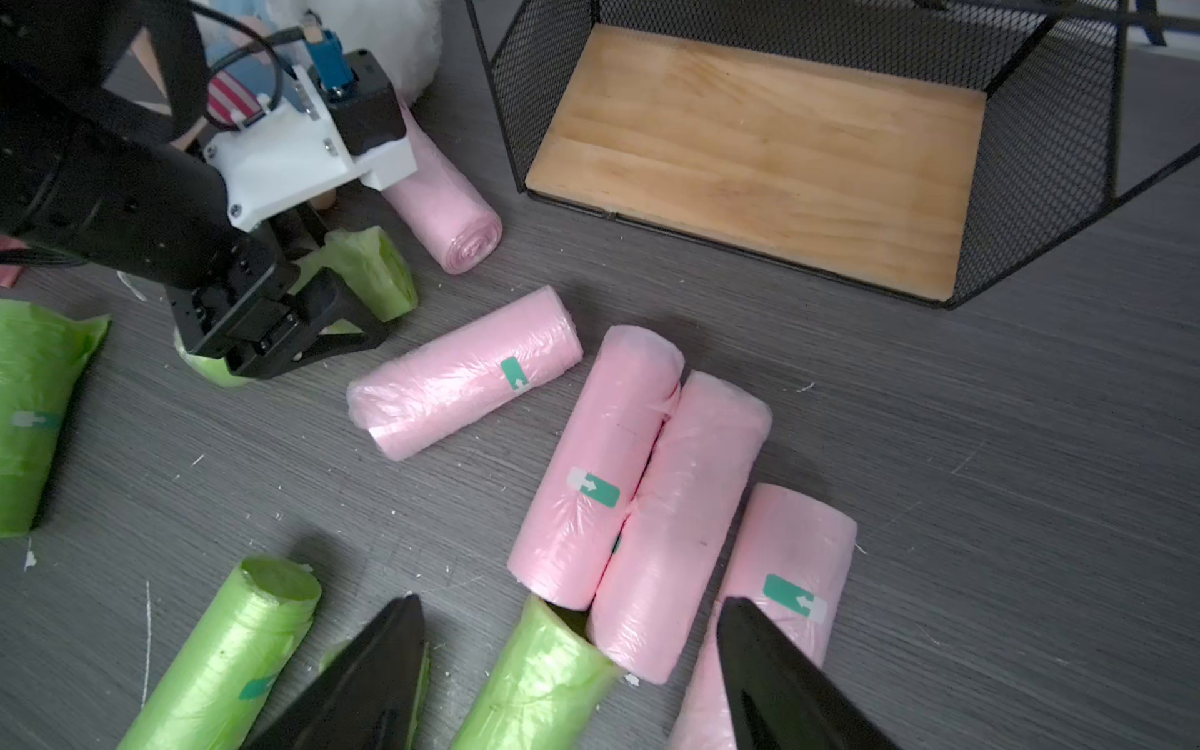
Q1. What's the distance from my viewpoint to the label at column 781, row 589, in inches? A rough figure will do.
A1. 7 in

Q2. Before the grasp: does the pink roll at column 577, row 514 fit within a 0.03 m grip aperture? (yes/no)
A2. No

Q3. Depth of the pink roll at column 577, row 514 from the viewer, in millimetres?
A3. 212 mm

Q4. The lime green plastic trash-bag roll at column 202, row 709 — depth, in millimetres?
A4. 218 mm

